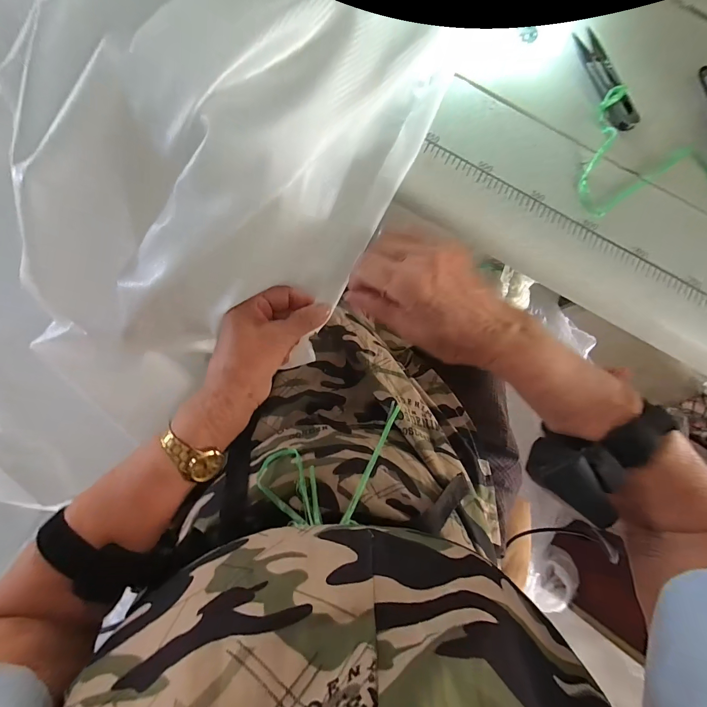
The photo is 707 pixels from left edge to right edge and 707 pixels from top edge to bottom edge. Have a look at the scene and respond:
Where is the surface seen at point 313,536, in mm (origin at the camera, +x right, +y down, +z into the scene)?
(-26, 119, 219)

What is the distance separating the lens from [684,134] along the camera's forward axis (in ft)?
0.961

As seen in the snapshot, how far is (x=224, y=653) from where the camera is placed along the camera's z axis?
0.155 metres

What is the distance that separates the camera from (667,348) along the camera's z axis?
296mm

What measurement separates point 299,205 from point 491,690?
277 mm

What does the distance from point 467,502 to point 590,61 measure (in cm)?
42.7

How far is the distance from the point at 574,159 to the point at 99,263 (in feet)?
1.312

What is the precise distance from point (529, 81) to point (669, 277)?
0.205m

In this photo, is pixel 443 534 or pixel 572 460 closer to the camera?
pixel 572 460

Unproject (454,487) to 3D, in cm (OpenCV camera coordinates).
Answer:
(10.4, 13.9, 34.7)

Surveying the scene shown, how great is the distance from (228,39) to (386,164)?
0.425ft

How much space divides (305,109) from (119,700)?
323 mm

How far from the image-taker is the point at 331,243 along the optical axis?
27.8 centimetres

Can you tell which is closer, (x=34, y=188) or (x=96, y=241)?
(x=34, y=188)

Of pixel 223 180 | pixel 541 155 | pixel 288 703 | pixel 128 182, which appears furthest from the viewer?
pixel 541 155

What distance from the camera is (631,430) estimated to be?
0.755 feet

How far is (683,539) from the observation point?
0.226 metres

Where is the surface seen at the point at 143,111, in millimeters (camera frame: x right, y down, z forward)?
(-132, -152, 210)

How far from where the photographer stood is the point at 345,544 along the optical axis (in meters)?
0.209

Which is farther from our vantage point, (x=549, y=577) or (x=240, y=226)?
(x=549, y=577)

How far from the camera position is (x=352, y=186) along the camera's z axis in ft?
0.885

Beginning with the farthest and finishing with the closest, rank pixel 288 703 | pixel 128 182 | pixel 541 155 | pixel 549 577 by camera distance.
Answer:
pixel 549 577 → pixel 541 155 → pixel 128 182 → pixel 288 703

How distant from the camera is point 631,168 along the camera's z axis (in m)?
0.289
